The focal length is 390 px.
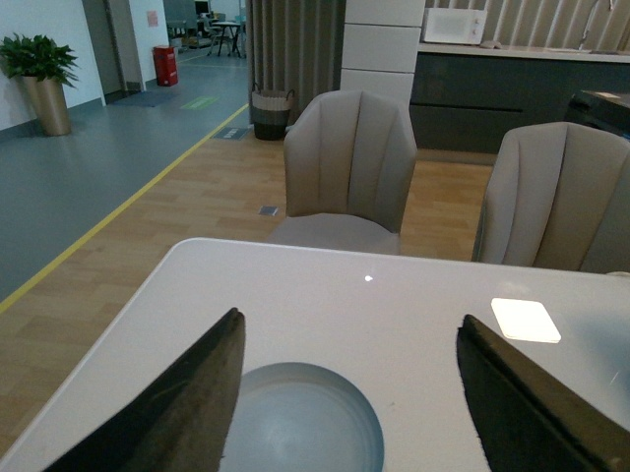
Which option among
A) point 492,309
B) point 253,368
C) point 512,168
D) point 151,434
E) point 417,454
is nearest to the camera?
point 151,434

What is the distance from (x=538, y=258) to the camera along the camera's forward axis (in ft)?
3.730

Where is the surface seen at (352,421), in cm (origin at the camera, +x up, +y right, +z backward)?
(-20.4, 4.3, -44.4)

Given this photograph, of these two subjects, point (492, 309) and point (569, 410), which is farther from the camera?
point (492, 309)

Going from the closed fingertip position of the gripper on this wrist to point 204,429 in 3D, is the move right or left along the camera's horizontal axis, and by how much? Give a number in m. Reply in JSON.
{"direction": "left", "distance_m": 0.030}

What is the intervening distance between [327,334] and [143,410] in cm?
52.7

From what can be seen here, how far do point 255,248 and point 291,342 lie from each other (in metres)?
0.273

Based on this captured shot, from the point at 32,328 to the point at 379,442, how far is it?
161.0 centimetres

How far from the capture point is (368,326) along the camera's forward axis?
597 mm

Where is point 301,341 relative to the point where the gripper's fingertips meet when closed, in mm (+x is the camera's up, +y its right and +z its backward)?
(-121, -27, -458)

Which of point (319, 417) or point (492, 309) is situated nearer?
point (319, 417)

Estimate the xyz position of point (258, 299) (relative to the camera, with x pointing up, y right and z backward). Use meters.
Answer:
(-0.096, -0.093, -0.652)

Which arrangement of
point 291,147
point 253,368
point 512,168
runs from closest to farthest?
point 253,368
point 512,168
point 291,147

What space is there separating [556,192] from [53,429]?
1181mm

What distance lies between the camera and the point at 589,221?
40.82 inches

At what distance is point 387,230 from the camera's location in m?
1.314

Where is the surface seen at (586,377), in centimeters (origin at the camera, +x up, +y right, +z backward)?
(-18.4, 36.9, -52.8)

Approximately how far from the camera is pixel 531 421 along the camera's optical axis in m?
0.070

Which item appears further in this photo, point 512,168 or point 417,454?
point 512,168

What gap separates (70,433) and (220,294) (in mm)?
280

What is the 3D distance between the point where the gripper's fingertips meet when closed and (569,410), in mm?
50

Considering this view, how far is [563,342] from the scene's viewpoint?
58.4cm

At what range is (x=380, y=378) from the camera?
50.2cm

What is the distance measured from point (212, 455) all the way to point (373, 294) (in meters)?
0.606

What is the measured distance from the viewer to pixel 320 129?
121.4 cm

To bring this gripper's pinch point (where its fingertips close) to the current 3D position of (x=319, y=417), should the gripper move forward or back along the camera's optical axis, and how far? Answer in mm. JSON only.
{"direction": "forward", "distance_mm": 348}

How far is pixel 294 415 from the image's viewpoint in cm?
45.3
